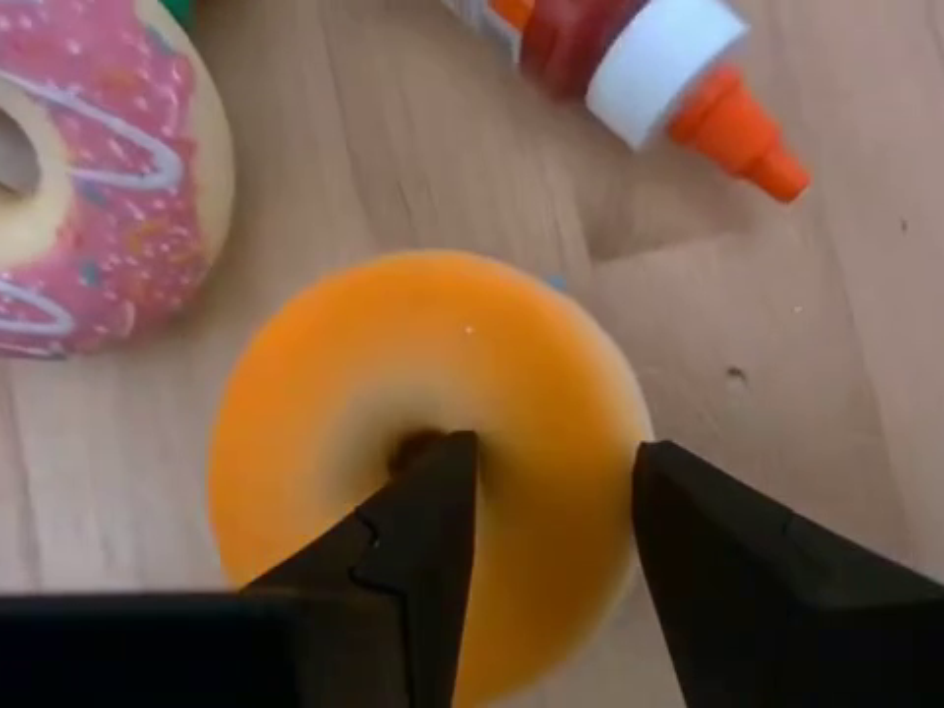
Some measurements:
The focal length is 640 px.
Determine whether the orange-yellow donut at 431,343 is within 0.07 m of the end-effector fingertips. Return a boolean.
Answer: true
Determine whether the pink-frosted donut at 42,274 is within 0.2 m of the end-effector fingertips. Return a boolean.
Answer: true
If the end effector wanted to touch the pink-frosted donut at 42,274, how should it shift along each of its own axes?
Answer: left 0.096 m, up 0.027 m and forward 0.019 m
